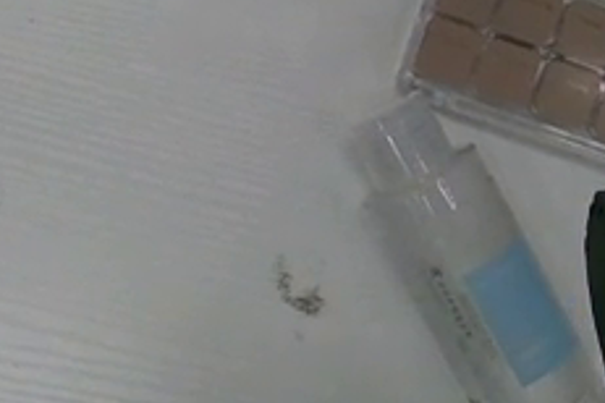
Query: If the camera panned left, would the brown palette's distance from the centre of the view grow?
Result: Yes
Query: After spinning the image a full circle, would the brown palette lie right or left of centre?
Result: Right
